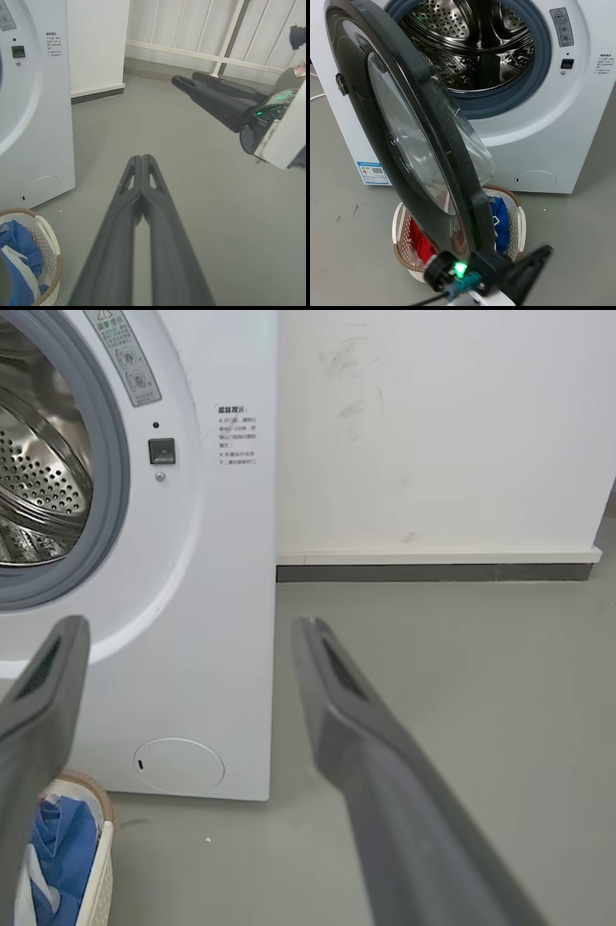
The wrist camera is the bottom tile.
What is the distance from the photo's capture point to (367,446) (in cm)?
102.8

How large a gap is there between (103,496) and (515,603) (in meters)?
0.929

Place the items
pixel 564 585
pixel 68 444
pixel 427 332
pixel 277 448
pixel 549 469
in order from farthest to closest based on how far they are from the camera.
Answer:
pixel 564 585
pixel 549 469
pixel 427 332
pixel 68 444
pixel 277 448

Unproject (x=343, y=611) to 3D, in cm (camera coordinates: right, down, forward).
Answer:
(6.5, -1.5, 109.8)

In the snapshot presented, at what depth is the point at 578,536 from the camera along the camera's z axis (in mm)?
1176

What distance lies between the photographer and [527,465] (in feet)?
3.543

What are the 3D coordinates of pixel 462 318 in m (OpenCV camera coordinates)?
(0.254, -0.504, 0.922)

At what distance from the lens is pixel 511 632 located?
107.4 centimetres

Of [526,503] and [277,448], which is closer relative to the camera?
[277,448]

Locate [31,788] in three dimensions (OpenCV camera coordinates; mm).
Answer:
(-42, 27, 72)

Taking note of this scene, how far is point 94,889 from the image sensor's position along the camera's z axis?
42.5 centimetres

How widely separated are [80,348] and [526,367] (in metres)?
0.846

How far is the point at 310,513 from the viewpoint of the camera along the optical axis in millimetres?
1095

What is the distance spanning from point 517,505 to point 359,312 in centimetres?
48.8

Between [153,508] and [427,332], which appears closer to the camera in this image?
[153,508]

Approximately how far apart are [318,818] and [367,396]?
28.71 inches

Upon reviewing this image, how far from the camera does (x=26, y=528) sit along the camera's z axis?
779 millimetres

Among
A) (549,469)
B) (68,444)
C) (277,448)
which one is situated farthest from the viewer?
(549,469)

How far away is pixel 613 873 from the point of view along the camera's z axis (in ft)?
2.250

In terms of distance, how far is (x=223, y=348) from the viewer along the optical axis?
366 millimetres

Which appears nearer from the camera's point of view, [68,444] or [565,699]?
[68,444]

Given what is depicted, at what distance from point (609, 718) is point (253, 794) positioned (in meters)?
0.571

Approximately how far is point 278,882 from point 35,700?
24.58 inches
